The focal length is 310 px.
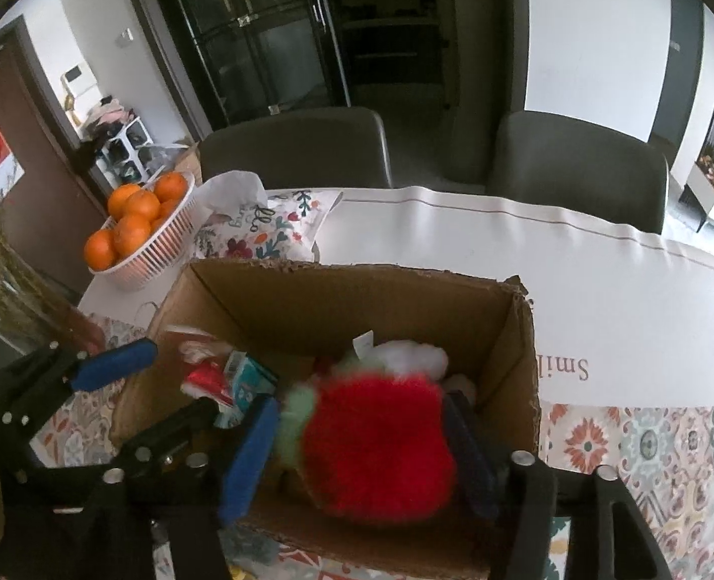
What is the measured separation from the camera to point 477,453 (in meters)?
0.075

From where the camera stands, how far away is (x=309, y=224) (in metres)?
0.381

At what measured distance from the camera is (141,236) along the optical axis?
37.3 cm

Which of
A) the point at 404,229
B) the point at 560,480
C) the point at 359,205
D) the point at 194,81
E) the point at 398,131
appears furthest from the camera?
the point at 398,131

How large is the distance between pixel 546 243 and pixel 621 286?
122 mm

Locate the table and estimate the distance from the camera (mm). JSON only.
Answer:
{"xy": [605, 282], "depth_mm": 302}

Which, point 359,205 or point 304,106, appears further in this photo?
point 304,106

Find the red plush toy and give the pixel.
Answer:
(378,448)

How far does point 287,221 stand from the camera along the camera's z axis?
0.361 m

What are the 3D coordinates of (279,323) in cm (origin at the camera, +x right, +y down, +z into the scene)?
(-6.4, 2.7, 25.0)

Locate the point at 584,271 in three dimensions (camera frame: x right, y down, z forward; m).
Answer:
(0.288, -0.031, 0.317)

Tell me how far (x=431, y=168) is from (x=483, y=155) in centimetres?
31.7

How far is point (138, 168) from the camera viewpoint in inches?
51.49

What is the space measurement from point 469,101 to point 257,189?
1.242 metres

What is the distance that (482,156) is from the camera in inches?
52.92

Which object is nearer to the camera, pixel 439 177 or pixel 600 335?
pixel 600 335

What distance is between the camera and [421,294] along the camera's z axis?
176mm

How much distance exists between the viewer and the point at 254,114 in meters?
1.329

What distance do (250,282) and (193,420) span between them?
0.114 meters
